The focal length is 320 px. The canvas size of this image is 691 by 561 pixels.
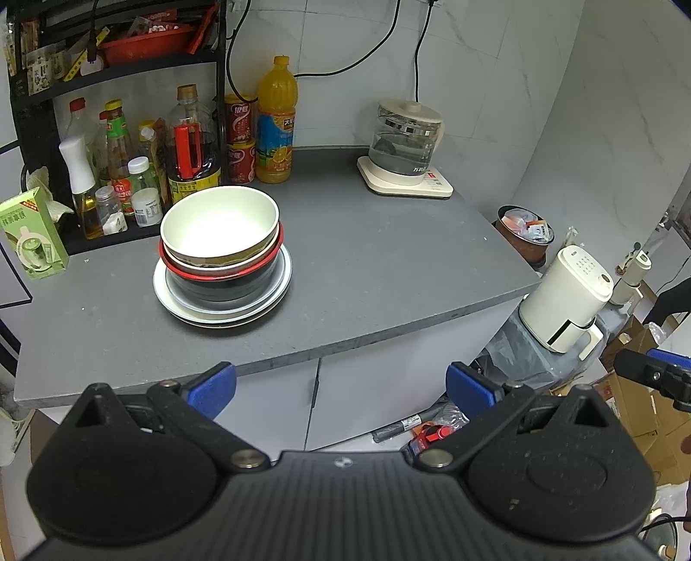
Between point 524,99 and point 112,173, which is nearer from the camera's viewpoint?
point 112,173

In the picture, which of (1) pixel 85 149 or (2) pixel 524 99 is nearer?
(1) pixel 85 149

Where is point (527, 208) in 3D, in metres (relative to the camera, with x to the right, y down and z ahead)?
(0.755, -0.321, 1.134)

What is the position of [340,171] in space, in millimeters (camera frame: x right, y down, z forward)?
(-4, -279, 749)

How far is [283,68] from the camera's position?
0.51m

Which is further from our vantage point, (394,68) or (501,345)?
(501,345)

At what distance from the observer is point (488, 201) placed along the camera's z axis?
1.15m

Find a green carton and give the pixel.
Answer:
(33, 233)

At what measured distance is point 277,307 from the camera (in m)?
0.45

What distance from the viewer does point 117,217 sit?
0.46 metres

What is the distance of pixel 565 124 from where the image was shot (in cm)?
84.9

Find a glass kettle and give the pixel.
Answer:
[404,143]

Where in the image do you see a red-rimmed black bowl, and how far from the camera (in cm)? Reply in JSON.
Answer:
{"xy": [225, 283], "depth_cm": 34.9}

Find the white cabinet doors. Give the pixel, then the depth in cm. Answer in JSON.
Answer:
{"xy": [367, 389], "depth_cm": 62.4}

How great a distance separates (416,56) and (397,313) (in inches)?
24.79

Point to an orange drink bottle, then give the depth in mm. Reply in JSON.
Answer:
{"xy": [275, 123], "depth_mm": 565}

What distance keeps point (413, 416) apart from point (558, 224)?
896 mm

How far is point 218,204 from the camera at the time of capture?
40.8 cm

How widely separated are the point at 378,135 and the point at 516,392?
67.3 cm

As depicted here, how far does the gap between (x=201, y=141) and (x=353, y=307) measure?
1.199ft

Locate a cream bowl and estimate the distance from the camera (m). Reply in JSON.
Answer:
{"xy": [219, 229], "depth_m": 0.400}

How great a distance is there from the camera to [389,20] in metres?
0.53

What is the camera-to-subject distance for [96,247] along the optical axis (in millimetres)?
461
